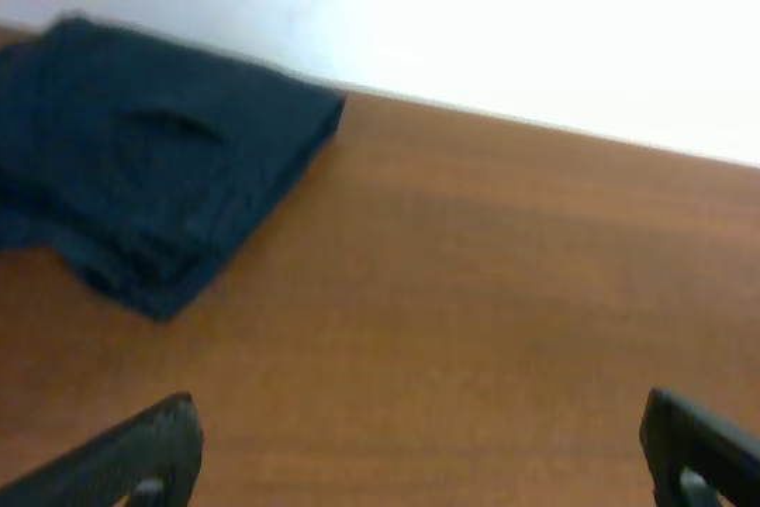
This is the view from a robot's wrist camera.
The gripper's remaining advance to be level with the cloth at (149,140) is 286 mm.
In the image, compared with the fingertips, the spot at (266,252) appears higher.
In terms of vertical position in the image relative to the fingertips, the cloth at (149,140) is further up.
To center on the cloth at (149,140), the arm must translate left.
